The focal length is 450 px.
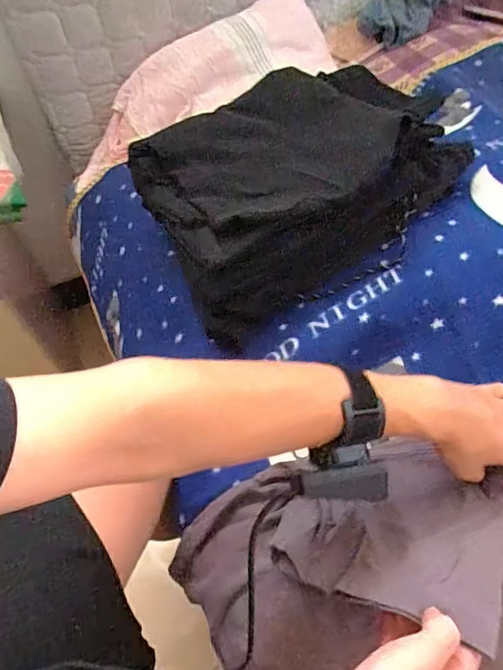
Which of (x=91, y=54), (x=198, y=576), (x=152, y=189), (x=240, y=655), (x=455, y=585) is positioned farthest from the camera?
(x=91, y=54)

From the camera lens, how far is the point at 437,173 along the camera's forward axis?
0.548 m

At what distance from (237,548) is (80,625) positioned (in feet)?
0.487

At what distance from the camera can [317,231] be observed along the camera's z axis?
0.509 m

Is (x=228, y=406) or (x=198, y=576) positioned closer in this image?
(x=228, y=406)

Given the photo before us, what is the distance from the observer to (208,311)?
0.528 meters

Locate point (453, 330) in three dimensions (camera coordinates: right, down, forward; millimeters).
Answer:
(238, -5, 521)

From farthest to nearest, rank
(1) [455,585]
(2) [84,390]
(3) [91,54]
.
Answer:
(3) [91,54] → (1) [455,585] → (2) [84,390]

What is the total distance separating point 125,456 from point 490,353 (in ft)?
1.466

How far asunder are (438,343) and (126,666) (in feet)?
1.445

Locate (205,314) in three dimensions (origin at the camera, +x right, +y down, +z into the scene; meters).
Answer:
(-0.054, -0.024, 0.530)

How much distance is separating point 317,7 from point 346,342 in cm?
89.5

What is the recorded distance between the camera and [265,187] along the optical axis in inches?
21.07

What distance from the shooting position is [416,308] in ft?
1.691

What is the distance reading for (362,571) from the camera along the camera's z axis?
0.368 m

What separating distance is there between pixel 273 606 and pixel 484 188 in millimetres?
547

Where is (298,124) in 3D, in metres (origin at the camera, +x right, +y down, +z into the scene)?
(0.061, -0.272, 0.566)

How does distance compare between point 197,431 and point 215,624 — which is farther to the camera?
point 215,624

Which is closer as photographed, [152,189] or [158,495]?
[158,495]

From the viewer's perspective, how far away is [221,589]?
18.09 inches

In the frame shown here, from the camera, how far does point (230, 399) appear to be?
0.918ft

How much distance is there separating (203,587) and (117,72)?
0.927 metres

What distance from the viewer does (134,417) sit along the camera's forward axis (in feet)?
0.848
